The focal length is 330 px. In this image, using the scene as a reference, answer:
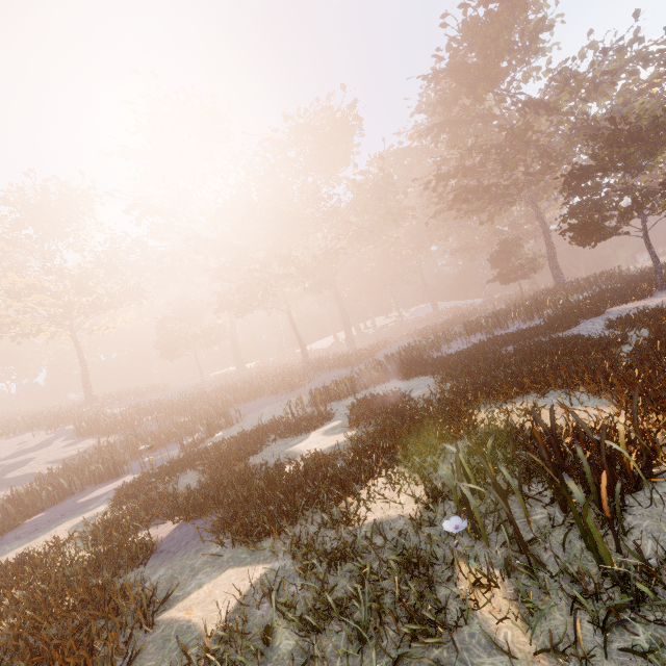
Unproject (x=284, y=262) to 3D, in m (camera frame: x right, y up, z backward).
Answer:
(-5.39, 7.82, -37.09)

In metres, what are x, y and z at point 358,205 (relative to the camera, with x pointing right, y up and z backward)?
(3.39, 16.95, -44.28)

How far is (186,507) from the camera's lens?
8.54 meters

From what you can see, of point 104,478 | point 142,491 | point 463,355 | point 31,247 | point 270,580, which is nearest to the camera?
point 270,580

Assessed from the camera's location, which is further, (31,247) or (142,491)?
(31,247)

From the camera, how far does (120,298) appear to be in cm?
3919

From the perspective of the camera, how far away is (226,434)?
19.4 m

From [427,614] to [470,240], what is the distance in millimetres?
62899

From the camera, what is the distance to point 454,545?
157 inches

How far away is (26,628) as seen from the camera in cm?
608

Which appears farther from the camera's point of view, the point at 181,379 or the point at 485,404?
the point at 181,379

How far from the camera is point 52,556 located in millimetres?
9148

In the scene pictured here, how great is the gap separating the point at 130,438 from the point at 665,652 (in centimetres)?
2928

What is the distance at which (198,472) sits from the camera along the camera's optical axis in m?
12.9

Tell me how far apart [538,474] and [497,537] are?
1.13 m

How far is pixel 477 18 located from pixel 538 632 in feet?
128

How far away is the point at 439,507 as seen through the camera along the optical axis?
17.2ft

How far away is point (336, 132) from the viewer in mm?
49406

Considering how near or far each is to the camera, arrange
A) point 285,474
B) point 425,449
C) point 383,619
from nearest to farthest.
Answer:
point 383,619
point 425,449
point 285,474

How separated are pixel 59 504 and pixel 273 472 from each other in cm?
1384

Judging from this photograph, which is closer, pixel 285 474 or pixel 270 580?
pixel 270 580

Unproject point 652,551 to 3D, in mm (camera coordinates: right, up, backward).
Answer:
(3181, -2167, -3311)

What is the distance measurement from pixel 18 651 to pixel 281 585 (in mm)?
4747
